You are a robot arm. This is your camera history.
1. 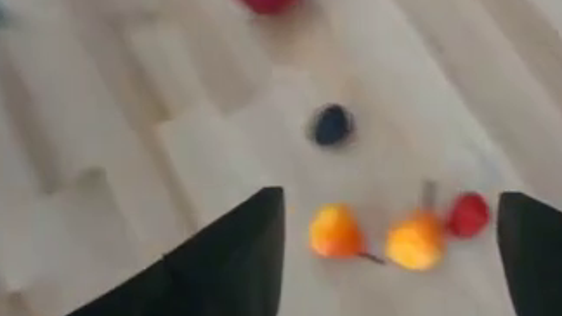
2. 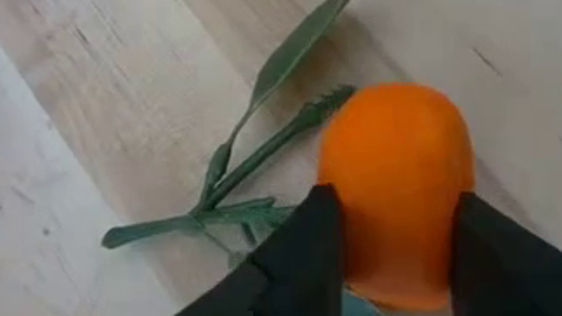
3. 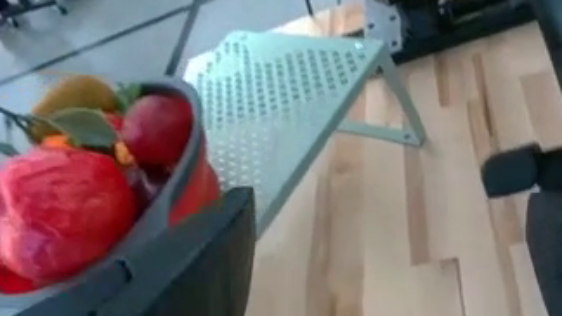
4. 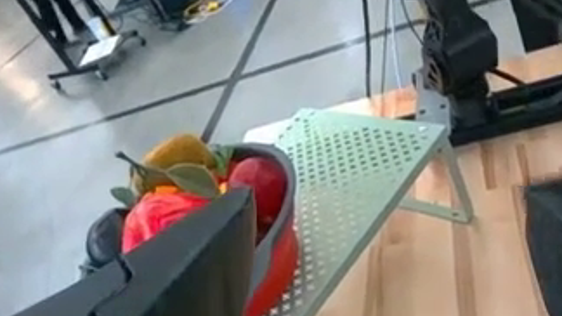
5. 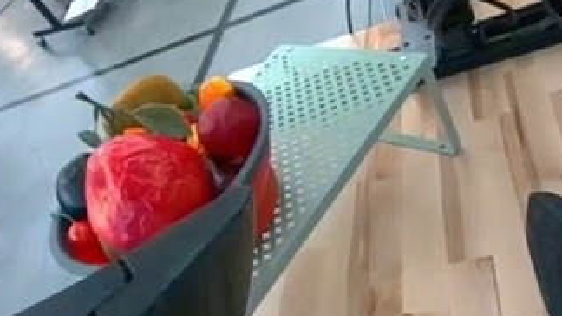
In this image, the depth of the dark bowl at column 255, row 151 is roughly 41.0 cm.
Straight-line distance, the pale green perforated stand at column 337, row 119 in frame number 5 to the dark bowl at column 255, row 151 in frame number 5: 14.0 cm.
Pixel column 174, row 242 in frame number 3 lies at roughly 8.4 cm from the camera.
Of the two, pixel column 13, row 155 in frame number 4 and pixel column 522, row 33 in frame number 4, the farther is pixel column 13, row 155 in frame number 4.
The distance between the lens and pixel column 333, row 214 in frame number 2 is 9.3 cm.
